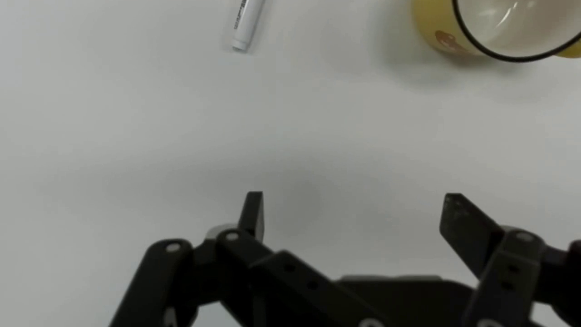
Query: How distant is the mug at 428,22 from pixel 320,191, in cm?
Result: Approx. 16.9 centimetres.
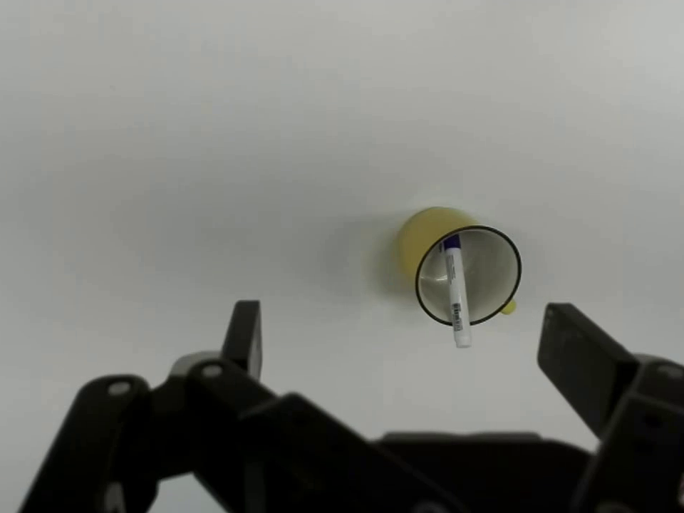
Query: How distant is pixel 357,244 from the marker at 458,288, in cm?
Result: Approx. 11.2 centimetres.
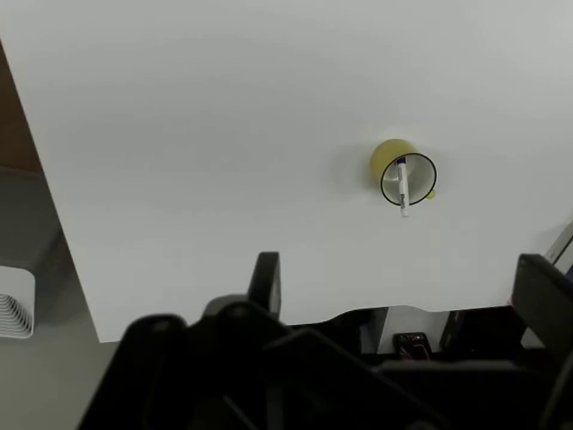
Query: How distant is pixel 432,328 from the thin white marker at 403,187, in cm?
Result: Approx. 53.6 centimetres.
